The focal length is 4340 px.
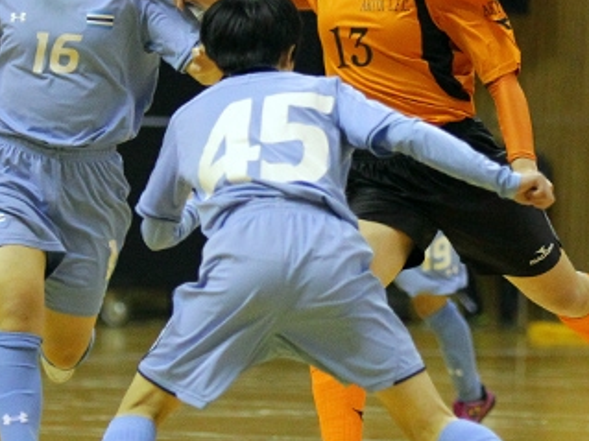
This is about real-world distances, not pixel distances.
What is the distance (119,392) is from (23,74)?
9810 millimetres

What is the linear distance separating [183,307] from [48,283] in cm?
296

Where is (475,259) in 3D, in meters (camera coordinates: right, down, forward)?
(0.57, 0.12, 13.54)

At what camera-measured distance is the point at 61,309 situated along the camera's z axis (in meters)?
12.7

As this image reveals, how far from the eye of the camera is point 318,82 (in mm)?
9810

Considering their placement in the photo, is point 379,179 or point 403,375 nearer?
point 403,375

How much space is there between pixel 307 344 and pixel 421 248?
3.65m

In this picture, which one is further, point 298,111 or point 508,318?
point 508,318

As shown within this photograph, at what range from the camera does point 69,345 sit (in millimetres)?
12915

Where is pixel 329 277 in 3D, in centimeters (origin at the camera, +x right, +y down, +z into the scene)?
(8, 12, 944)

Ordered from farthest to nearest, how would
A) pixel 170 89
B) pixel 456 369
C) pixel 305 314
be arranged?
pixel 170 89 > pixel 456 369 > pixel 305 314

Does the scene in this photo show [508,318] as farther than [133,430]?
Yes

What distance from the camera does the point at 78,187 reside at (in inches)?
495

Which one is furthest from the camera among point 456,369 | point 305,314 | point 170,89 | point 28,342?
point 170,89

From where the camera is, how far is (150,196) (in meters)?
10.0

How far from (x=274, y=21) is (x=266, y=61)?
0.36 ft

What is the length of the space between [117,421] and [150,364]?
16 centimetres

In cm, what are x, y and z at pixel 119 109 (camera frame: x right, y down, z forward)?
(-51, -32, 1267)

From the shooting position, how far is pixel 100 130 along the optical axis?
12.6 m

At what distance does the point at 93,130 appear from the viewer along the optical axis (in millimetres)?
12567

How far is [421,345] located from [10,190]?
62.2 feet

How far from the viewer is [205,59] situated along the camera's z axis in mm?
11814

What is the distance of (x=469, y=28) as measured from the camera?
42.8ft
